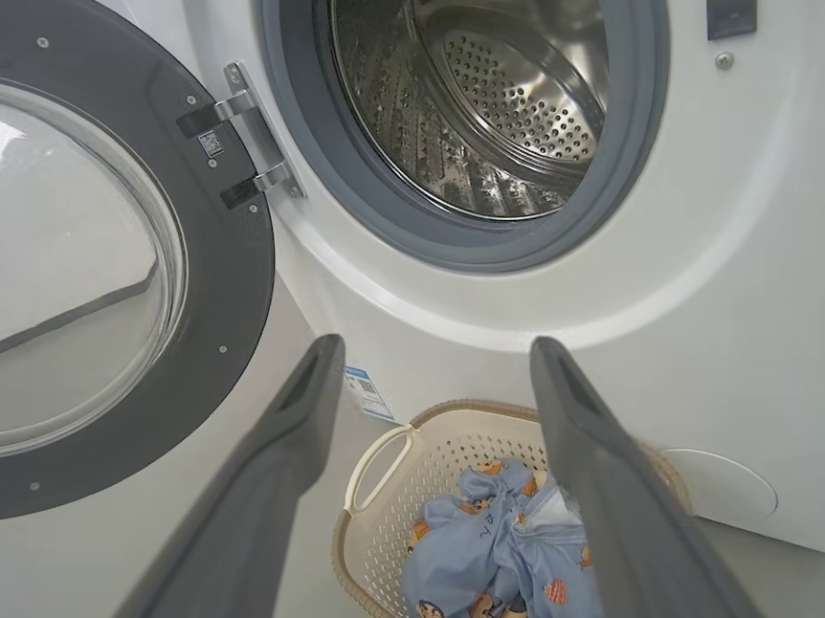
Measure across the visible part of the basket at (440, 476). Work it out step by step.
Physical span ≈ 22.2 cm
Opposite edges: (342, 583), (507, 405)
Apparent span = √((507 - 342)² + (583 - 405)²) = 243 px
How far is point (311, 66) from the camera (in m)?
0.43
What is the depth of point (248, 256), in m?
0.47
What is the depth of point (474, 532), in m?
0.41
